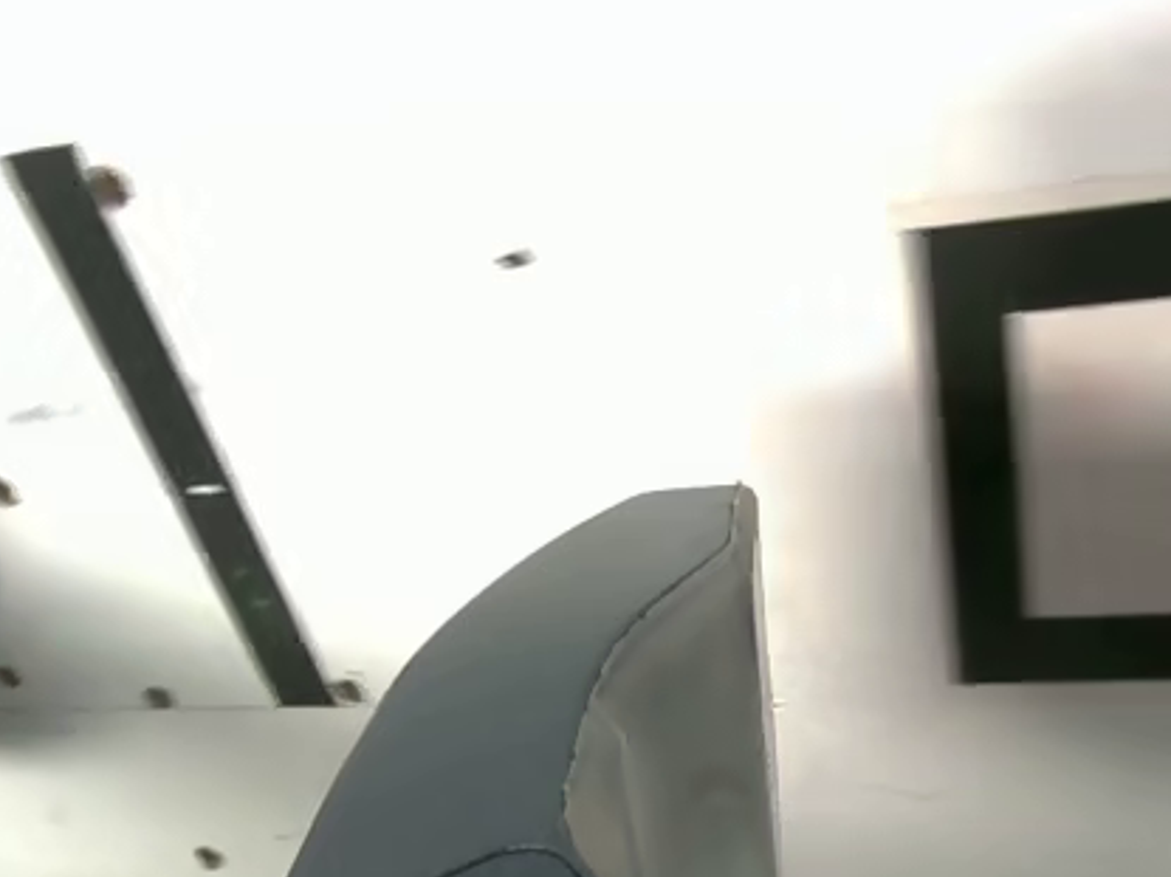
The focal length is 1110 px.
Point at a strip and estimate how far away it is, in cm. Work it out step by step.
Location: (162, 401)
Edges: (37, 149), (302, 704)
Span in the image = √((302 - 37)² + (704 - 149)²) = 615 px
Actual span ≈ 14.8 cm
Distance from the camera = focal length · actual span / span in the image = 1110 · 14.8 / 615 = 26.7 cm
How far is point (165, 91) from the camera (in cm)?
22.0
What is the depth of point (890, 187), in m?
0.203
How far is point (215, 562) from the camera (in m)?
0.286
